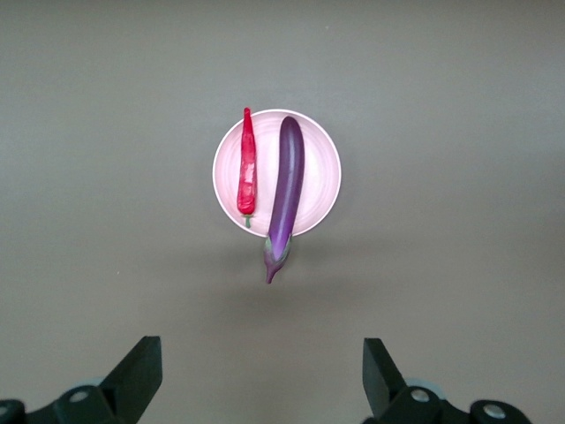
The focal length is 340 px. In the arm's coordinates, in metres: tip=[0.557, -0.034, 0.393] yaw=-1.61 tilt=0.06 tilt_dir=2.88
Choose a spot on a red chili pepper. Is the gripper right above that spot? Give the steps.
Red chili pepper: at (248, 171)
Spot straight below the gripper: (281, 225)
Error right in the image ≈ -0.049 m
Error up in the image ≈ 0.077 m
Image right, in the arm's axes = (cos(yaw), sin(yaw)) = (cos(-1.61), sin(-1.61)) = (-0.039, -0.999)
Image up, in the arm's axes = (-sin(yaw), cos(yaw)) = (0.999, -0.039)
Move = error right × image right + error up × image up = -0.049 × (-0.039, -0.999) + 0.077 × (0.999, -0.039) = (0.079, 0.046) m
Target = tip + move = (0.557, -0.034) + (0.079, 0.046) = (0.636, 0.012) m
Distance to move = √(0.079² + 0.046²) = 0.091 m
Lined up (within 0.02 m)? 0.091 ≥ 0.02, so no
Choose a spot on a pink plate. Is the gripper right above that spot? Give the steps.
Pink plate: at (322, 168)
Spot straight below the gripper: (281, 225)
Error right in the image ≈ 0.066 m
Error up in the image ≈ 0.080 m
Image right, in the arm's axes = (cos(yaw), sin(yaw)) = (cos(-1.61), sin(-1.61)) = (-0.039, -0.999)
Image up, in the arm's axes = (-sin(yaw), cos(yaw)) = (0.999, -0.039)
Move = error right × image right + error up × image up = 0.066 × (-0.039, -0.999) + 0.080 × (0.999, -0.039) = (0.077, -0.069) m
Target = tip + move = (0.557, -0.034) + (0.077, -0.069) = (0.634, -0.103) m
Distance to move = √(0.077² + (-0.069)²) = 0.103 m
Lined up (within 0.02 m)? 0.103 ≥ 0.02, so no
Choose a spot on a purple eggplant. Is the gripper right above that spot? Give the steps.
Purple eggplant: at (291, 141)
Spot straight below the gripper: (281, 225)
Error right in the image ≈ 0.017 m
Error up in the image ≈ 0.118 m
Image right, in the arm's axes = (cos(yaw), sin(yaw)) = (cos(-1.61), sin(-1.61)) = (-0.039, -0.999)
Image up, in the arm's axes = (-sin(yaw), cos(yaw)) = (0.999, -0.039)
Move = error right × image right + error up × image up = 0.017 × (-0.039, -0.999) + 0.118 × (0.999, -0.039) = (0.117, -0.022) m
Target = tip + move = (0.557, -0.034) + (0.117, -0.022) = (0.674, -0.056) m
Distance to move = √(0.117² + (-0.022)²) = 0.119 m
Lined up (within 0.02 m)? 0.119 ≥ 0.02, so no
